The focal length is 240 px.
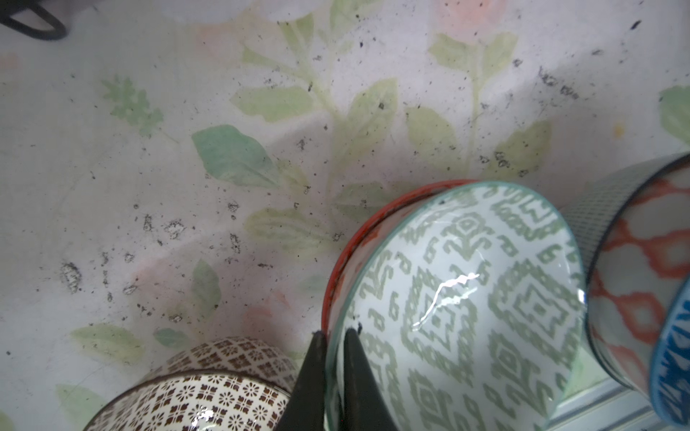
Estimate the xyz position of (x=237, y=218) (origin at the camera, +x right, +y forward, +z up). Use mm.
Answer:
(-61, 150, -6)

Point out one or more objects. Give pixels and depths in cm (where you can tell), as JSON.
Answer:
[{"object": "grey-green bowl", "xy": [467, 299], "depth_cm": 12.9}, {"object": "orange-diamond bowl", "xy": [634, 260]}]

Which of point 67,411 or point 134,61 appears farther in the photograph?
point 67,411

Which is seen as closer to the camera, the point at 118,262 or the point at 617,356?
the point at 617,356

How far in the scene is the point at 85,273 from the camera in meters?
0.15

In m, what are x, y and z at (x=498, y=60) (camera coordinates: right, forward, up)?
(0.098, 0.145, 0.083)

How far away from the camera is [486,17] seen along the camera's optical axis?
0.14 meters

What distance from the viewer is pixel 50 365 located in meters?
0.16

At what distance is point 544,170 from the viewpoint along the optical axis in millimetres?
158

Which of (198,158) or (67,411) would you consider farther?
(67,411)

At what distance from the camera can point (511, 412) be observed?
11.4cm

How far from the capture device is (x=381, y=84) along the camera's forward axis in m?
0.14

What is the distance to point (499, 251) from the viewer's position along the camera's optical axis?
12.0cm

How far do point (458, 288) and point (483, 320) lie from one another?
0.02 metres

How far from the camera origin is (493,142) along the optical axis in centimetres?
15.3

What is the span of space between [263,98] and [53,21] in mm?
104

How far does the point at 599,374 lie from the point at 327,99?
282mm

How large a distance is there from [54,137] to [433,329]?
23.2 cm
